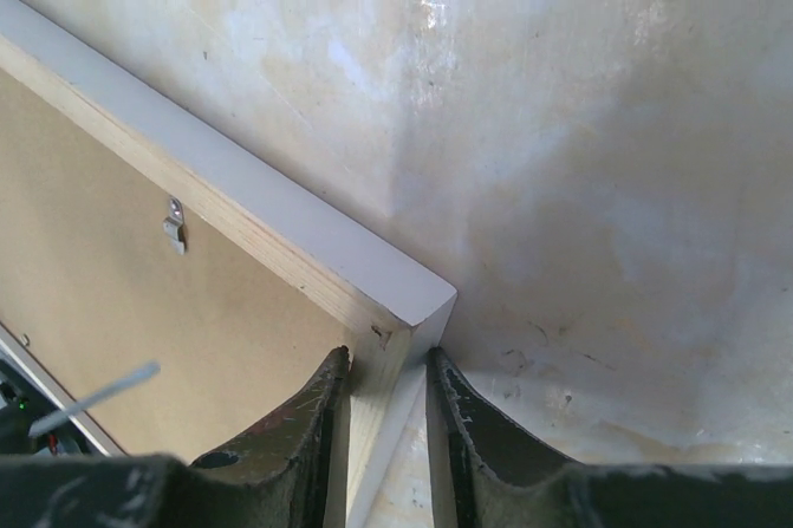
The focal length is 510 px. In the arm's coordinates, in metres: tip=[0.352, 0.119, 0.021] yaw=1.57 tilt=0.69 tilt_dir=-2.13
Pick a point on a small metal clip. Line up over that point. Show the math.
Small metal clip: pixel (175, 221)
Where the gripper would land: (393, 357)
Error right in the image ≈ -0.094 m
Error up in the image ≈ 0.020 m
Image right, in the arm's axes = (cos(yaw), sin(yaw)) = (cos(1.57), sin(1.57)) = (0.001, 1.000)
Image up, in the arm's axes = (-sin(yaw), cos(yaw)) = (-1.000, 0.001)
Move = error right * image right + error up * image up = -0.094 * (0.001, 1.000) + 0.020 * (-1.000, 0.001) = (-0.020, -0.094) m
Target = tip + move = (0.352, 0.119) + (-0.020, -0.094) = (0.332, 0.025) m
Distance to move = sqrt((-0.020)^2 + (-0.094)^2) = 0.096 m
Lined up before moving (within 0.02 m)? 0.096 >= 0.02, so no
